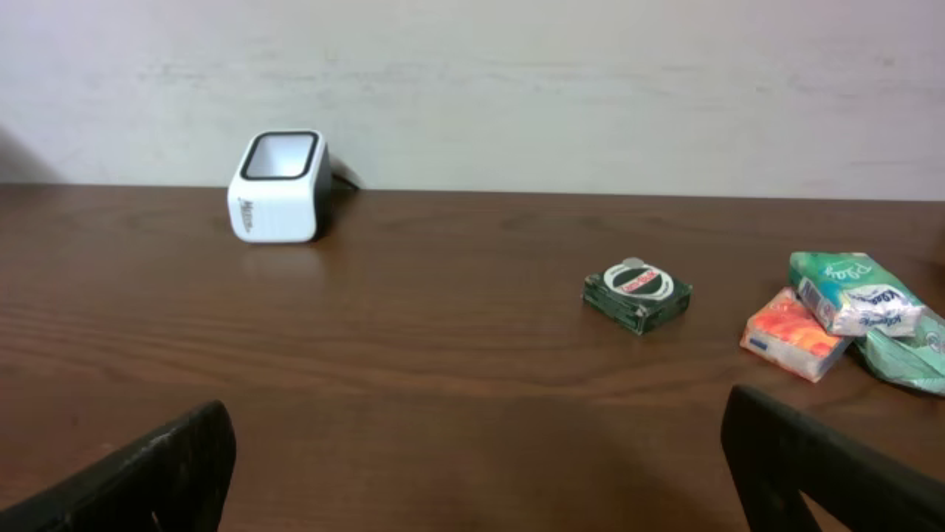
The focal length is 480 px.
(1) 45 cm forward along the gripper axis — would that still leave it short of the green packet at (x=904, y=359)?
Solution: No
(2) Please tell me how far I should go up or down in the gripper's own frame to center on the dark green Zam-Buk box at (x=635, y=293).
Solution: 11.0 cm down
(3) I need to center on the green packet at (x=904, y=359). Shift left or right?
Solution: Right
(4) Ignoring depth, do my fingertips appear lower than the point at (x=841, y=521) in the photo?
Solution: No
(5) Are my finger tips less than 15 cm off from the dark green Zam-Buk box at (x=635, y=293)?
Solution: No
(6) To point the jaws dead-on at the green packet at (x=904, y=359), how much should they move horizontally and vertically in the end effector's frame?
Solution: 28.9 cm right and 11.8 cm down
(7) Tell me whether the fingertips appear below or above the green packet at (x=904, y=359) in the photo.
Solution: Below
